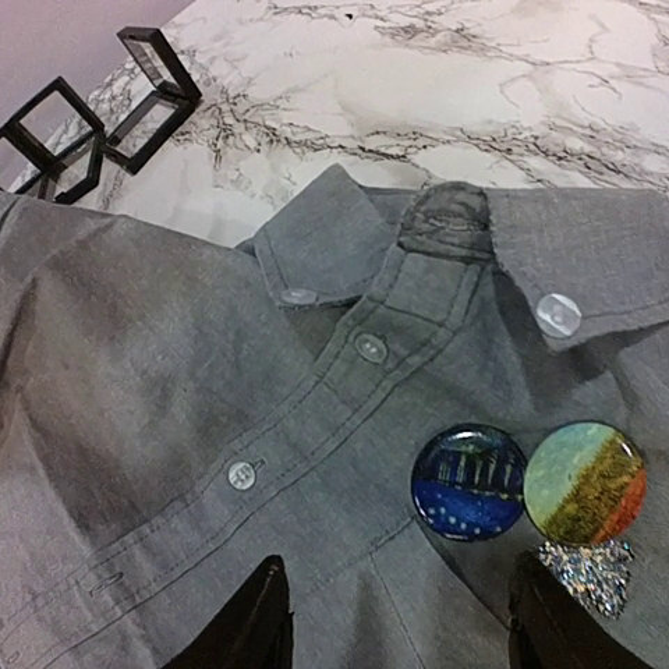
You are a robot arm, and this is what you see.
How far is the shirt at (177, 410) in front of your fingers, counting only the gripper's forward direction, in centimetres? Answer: 9.2
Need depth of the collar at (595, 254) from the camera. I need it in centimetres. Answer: 13.3
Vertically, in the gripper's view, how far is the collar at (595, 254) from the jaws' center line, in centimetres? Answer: 5.3 up
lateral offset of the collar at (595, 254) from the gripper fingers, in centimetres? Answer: 6.0 right
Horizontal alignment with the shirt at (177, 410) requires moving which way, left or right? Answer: left
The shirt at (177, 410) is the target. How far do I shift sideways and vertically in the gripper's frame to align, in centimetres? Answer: 9.1 left and 2.0 down
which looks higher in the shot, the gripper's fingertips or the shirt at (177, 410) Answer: the shirt at (177, 410)
